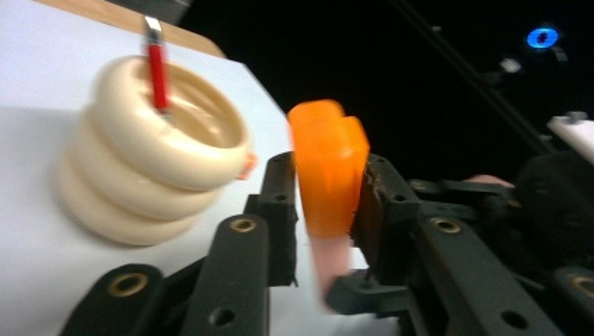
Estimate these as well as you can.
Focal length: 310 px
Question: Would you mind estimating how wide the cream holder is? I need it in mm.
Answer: To fit around the cream holder, the fingers should spread 90mm.

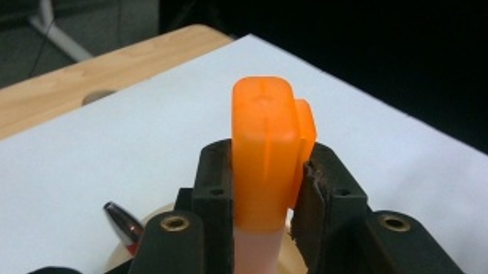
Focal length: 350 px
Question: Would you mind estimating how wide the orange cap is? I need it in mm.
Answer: To fit around the orange cap, the fingers should spread 20mm.

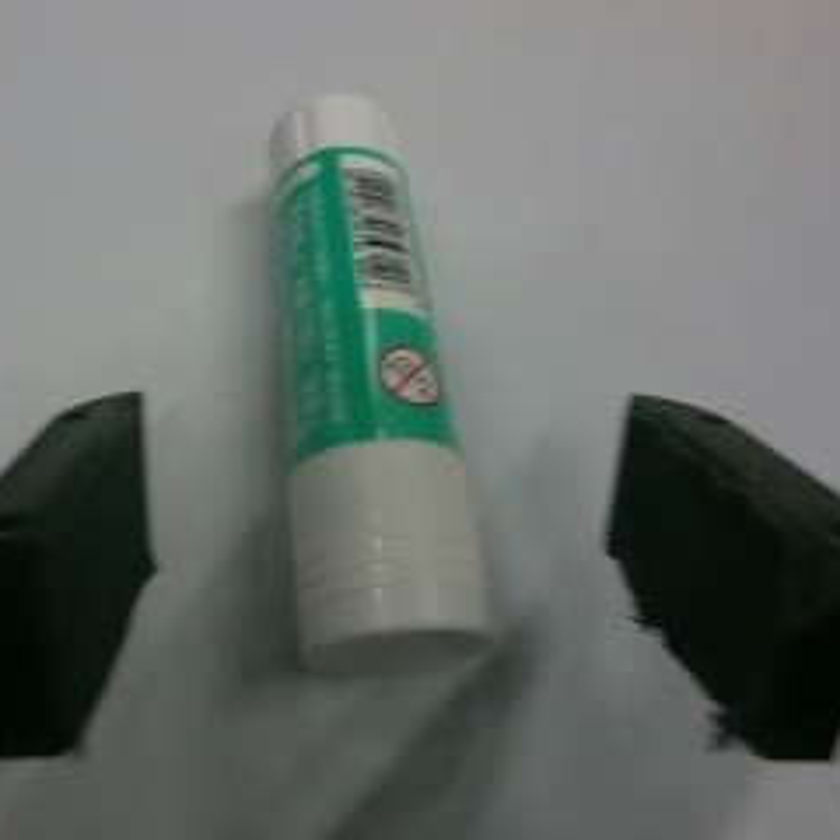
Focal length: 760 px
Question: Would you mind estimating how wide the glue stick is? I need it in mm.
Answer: To fit around the glue stick, the fingers should spread 22mm.

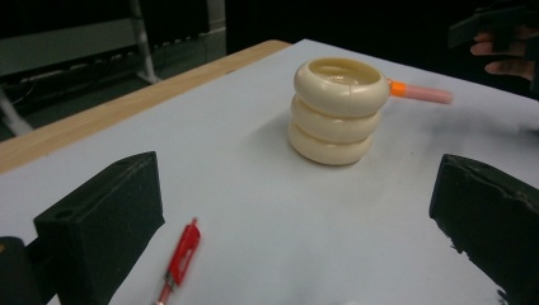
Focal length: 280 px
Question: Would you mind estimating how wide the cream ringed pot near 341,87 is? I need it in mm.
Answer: To fit around the cream ringed pot near 341,87, the fingers should spread 96mm.

